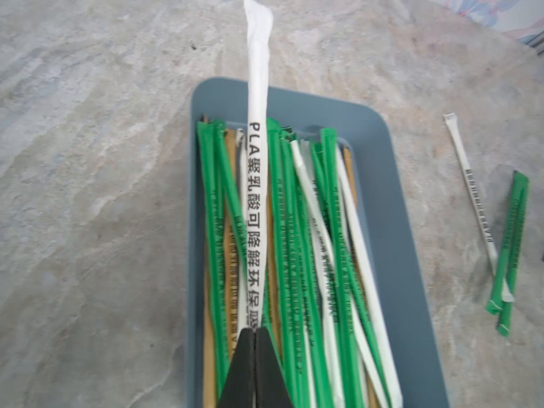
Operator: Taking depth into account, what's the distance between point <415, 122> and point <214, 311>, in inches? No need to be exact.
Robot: Roughly 13 in.
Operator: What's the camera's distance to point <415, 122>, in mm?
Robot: Roughly 322 mm.
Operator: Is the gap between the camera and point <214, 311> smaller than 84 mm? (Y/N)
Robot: N.
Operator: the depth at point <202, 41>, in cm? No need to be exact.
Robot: Roughly 23 cm.
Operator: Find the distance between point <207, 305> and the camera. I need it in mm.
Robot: Roughly 157 mm.
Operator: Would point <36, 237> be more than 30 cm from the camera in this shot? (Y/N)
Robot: N.
